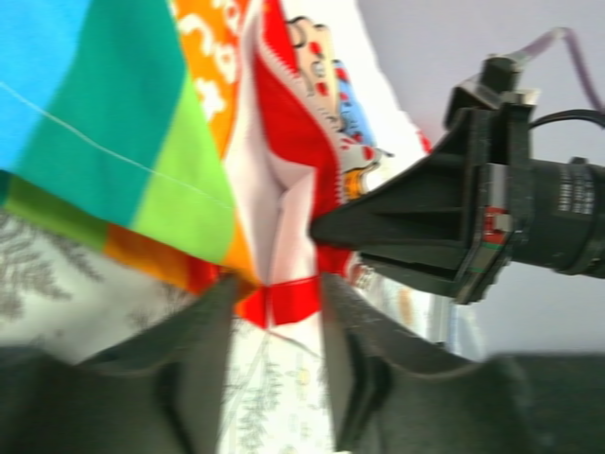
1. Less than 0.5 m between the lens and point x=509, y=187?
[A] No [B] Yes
B
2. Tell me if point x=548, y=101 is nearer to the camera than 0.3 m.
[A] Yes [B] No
B
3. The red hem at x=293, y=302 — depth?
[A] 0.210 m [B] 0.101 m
A
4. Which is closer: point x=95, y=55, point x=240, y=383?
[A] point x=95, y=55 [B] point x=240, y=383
A
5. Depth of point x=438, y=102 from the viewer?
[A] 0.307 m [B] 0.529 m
B
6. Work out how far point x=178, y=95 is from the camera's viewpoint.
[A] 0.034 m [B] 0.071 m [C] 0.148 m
C
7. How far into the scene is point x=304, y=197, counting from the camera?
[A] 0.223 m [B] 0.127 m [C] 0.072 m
A
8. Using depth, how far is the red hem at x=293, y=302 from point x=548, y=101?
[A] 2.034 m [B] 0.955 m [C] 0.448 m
C
